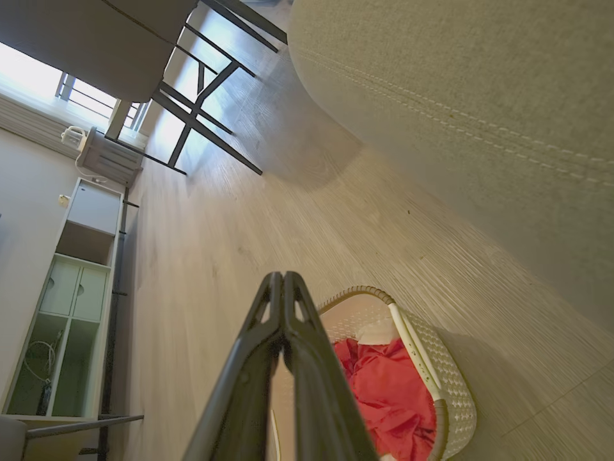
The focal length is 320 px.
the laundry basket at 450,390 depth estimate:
357 mm.
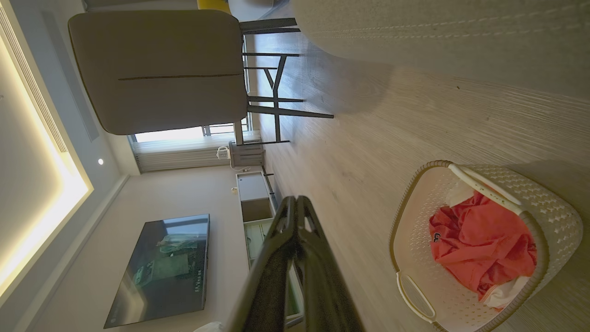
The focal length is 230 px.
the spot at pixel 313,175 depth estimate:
1527 mm.
